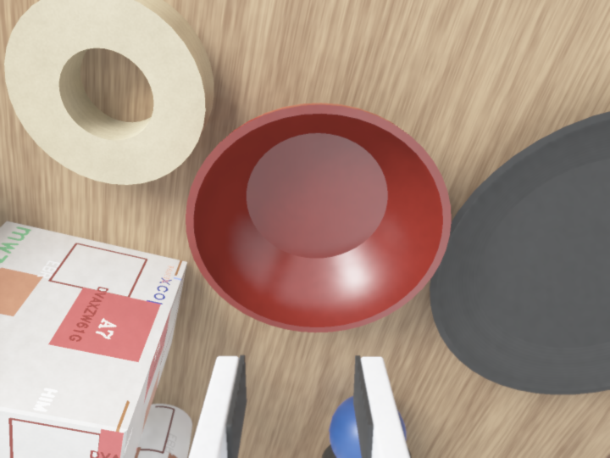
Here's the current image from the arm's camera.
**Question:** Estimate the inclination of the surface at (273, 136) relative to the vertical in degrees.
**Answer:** 43

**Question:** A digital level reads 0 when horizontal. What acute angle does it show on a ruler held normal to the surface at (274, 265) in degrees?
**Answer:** 42

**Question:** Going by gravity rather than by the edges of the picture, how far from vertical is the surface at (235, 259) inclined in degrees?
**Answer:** 34

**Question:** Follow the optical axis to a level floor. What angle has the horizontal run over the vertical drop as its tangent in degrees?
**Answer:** 31

